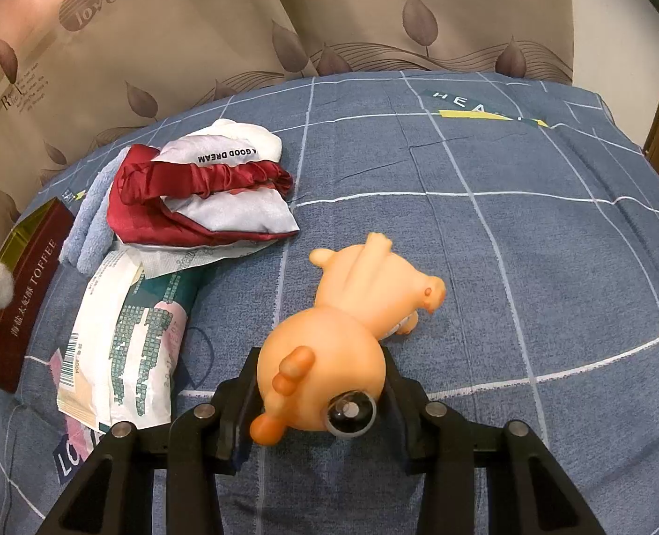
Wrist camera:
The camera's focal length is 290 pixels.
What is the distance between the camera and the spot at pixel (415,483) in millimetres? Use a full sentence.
The spot at pixel (415,483) sits 87 mm from the camera.
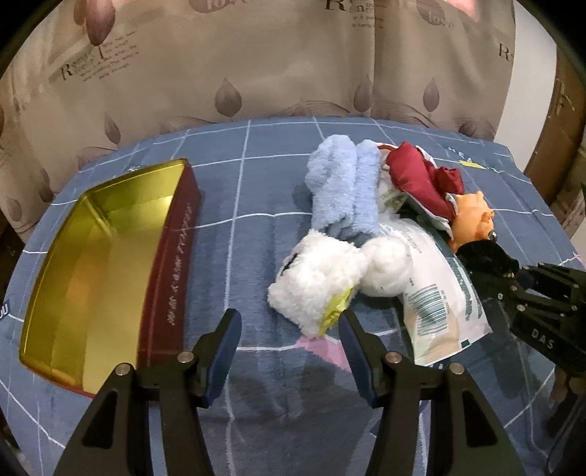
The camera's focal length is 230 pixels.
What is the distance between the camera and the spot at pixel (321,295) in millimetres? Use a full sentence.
The spot at pixel (321,295) sits 116 mm from the camera.
